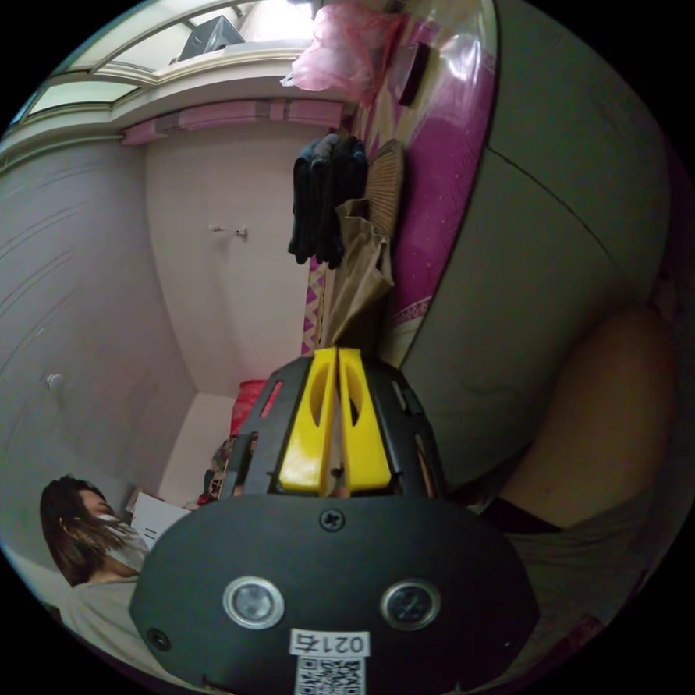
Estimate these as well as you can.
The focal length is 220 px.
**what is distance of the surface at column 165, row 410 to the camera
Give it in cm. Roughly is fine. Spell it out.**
Two hundred fifty-five centimetres

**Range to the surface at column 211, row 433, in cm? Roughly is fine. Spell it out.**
Three hundred two centimetres

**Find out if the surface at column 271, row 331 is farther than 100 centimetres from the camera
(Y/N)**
Y

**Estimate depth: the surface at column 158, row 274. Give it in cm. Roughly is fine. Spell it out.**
Two hundred one centimetres

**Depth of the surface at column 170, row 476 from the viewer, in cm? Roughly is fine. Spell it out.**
Two hundred thirty-three centimetres

